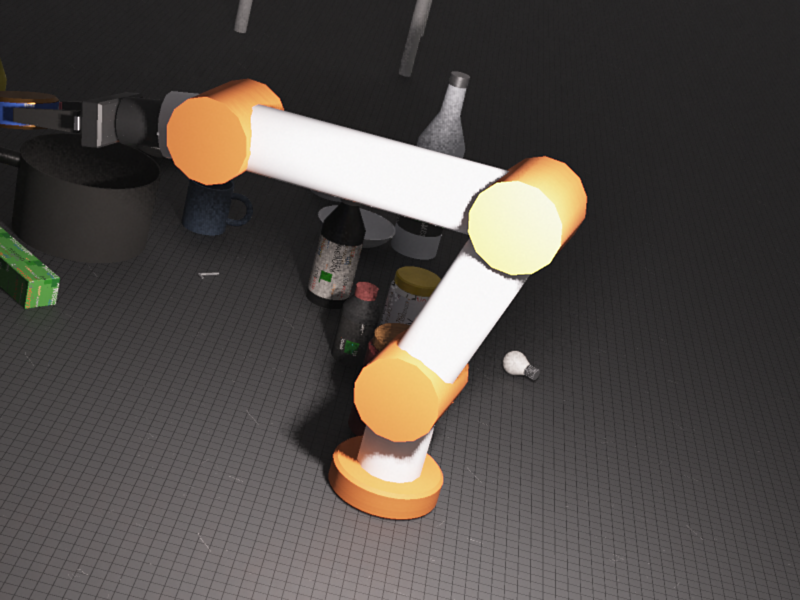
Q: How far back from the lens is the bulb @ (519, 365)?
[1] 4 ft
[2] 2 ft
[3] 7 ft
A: 3
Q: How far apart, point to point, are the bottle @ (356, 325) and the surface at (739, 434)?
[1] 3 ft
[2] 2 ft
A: 2
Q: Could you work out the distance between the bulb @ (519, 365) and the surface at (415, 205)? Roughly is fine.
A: 2 ft.
